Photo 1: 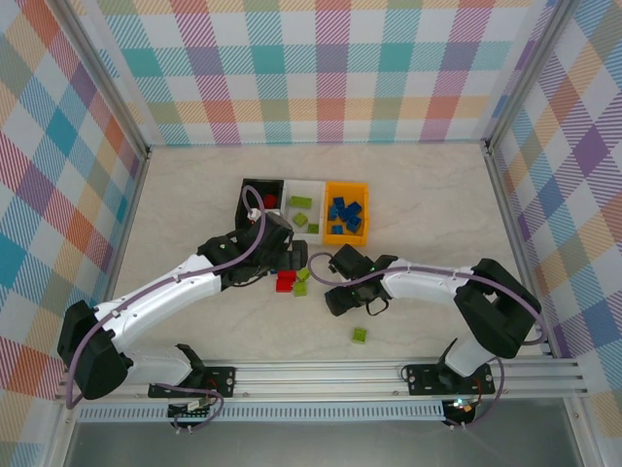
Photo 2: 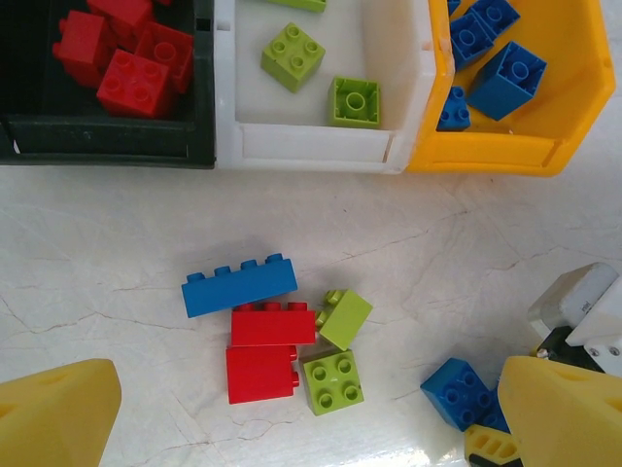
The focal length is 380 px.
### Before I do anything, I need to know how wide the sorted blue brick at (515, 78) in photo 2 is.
4.2 cm.

